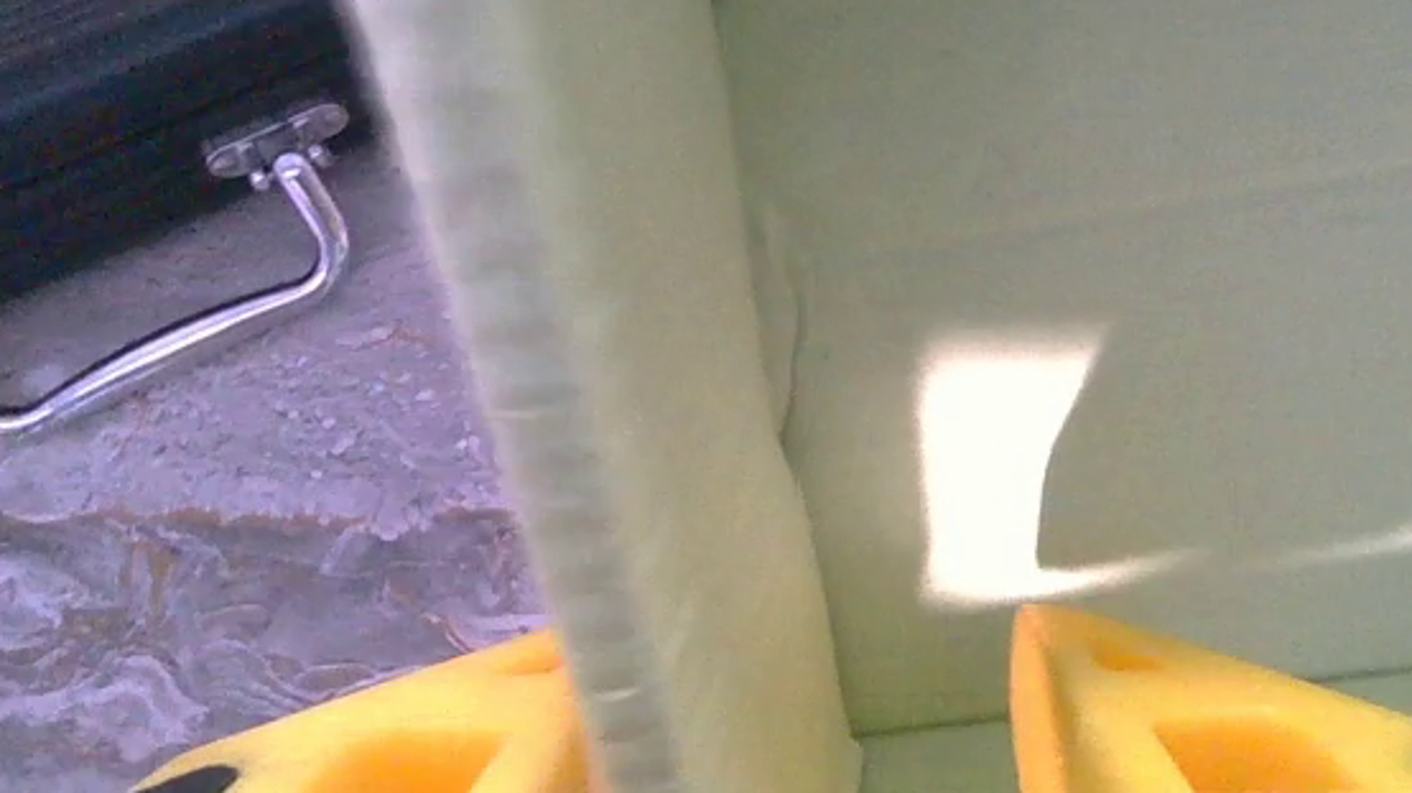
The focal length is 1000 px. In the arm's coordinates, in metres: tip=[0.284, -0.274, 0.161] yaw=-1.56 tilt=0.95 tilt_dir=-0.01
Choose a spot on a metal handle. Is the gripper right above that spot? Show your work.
Metal handle: at (223, 325)
Where the gripper would land: (824, 666)
Offset right in the image ≈ -0.150 m
Offset up in the image ≈ 0.101 m
Image right, in the arm's axes = (cos(yaw), sin(yaw)) = (cos(-1.56), sin(-1.56)) = (0.011, -1.000)
Image up, in the arm's axes = (-sin(yaw), cos(yaw)) = (1.000, 0.011)
Move = offset right × image right + offset up × image up = -0.150 × (0.011, -1.000) + 0.101 × (1.000, 0.011) = (0.099, 0.151) m
Target = tip + move = (0.284, -0.274) + (0.099, 0.151) = (0.383, -0.123) m
Distance to move = √(0.099² + 0.151²) = 0.181 m
Lined up (within 0.02 m)? 0.181 ≥ 0.02, so no
